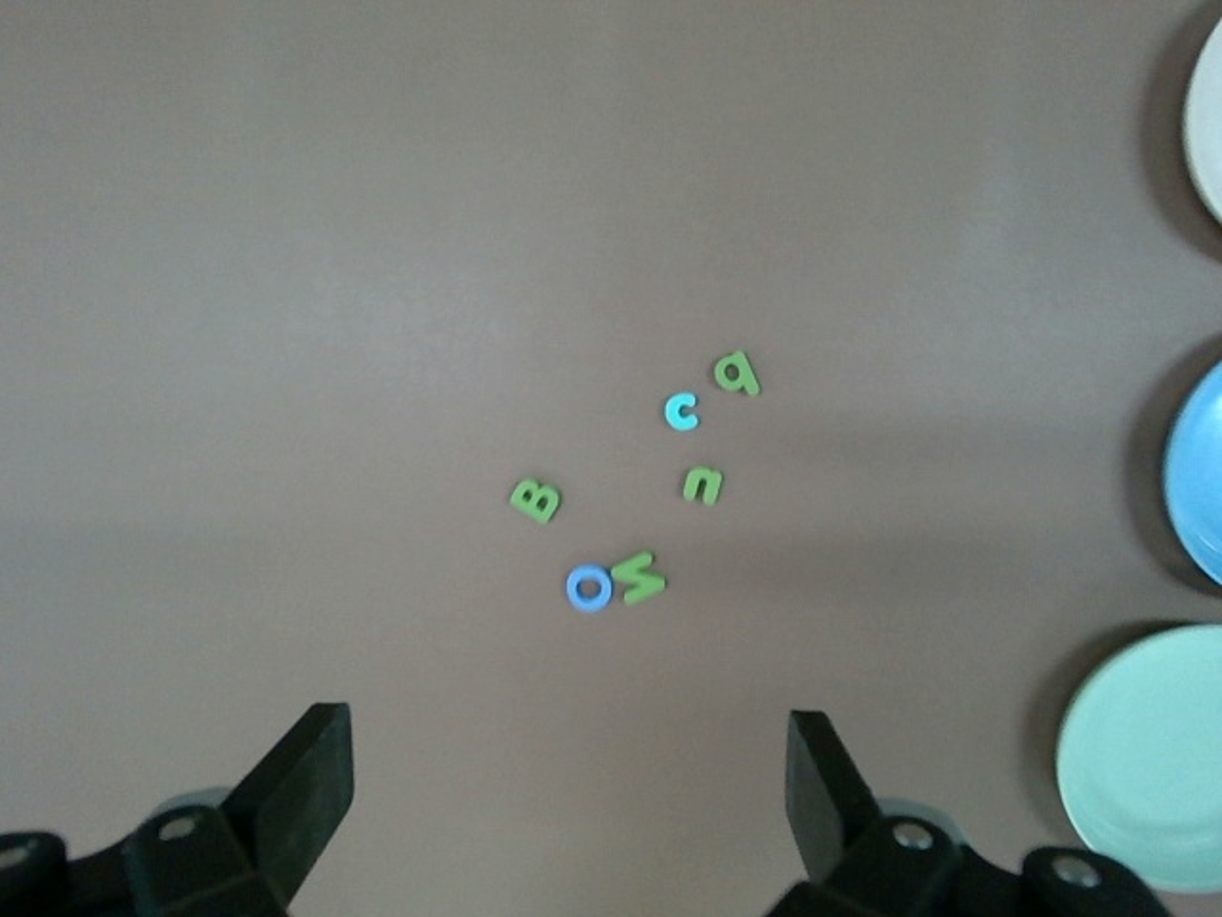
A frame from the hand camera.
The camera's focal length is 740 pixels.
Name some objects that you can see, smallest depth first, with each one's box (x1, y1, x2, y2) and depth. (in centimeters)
blue letter: [664, 392, 699, 432], 51.7 cm
green letter: [714, 352, 760, 395], 51.8 cm
green letter: [684, 466, 724, 506], 52.7 cm
green letter: [510, 480, 561, 525], 52.8 cm
green letter: [611, 550, 666, 606], 53.3 cm
blue letter: [565, 564, 615, 613], 53.4 cm
white plate: [1056, 625, 1222, 892], 54.3 cm

